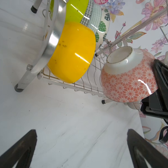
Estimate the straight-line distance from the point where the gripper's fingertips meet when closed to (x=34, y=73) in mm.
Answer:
103

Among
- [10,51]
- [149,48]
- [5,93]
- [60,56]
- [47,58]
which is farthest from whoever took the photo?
[149,48]

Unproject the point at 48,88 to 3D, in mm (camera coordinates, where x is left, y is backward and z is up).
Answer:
(90, -236, -10)

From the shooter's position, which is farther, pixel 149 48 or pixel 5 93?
pixel 149 48

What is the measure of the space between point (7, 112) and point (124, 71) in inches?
8.41

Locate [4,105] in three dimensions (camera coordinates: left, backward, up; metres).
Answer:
(0.141, -0.164, -0.035)

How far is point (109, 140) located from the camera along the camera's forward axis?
363 millimetres

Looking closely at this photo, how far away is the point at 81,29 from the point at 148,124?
2.748 ft

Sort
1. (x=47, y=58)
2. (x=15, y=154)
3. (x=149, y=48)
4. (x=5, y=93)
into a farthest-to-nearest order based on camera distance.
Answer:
(x=149, y=48), (x=5, y=93), (x=47, y=58), (x=15, y=154)

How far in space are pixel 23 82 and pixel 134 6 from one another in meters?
0.529

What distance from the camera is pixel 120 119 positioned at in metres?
0.475

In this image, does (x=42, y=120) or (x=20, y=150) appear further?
(x=42, y=120)

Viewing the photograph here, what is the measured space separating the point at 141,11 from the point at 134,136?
0.546 metres

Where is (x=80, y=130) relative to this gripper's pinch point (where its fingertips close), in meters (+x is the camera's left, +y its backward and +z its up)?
(0.006, -0.179, -0.077)

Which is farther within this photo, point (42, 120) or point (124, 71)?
point (42, 120)

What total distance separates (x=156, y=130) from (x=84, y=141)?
26.42 inches

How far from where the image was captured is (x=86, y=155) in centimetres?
26.2

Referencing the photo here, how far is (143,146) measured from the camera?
73 millimetres

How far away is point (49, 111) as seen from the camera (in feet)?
0.726

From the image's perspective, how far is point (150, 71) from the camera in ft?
0.488

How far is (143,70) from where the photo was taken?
0.489ft

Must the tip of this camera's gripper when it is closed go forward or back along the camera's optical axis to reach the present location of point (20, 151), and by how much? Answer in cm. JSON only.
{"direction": "back", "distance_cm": 2.3}

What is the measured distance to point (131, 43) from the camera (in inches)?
22.66

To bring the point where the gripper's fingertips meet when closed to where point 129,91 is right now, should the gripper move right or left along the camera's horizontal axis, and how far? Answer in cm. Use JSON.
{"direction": "right", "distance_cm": 7.8}

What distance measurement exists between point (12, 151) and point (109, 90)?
15.5cm

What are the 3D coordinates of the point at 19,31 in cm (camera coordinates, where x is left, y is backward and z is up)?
(15.7, -22.4, 12.0)

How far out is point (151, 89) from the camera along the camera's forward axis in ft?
0.499
